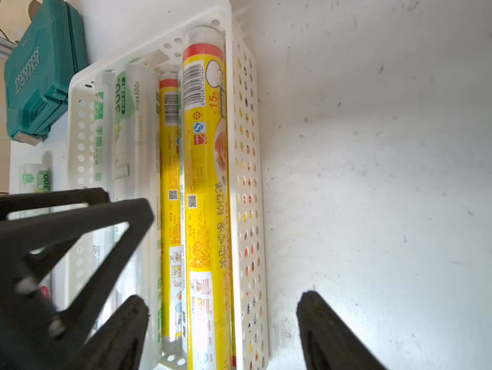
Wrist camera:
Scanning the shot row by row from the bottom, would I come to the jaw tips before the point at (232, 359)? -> No
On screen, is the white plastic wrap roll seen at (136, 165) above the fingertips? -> Yes
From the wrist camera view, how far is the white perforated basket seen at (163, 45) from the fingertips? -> 24.4 cm
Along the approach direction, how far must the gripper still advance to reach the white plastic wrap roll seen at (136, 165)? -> 16.2 cm
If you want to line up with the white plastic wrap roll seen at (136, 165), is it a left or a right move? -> Left
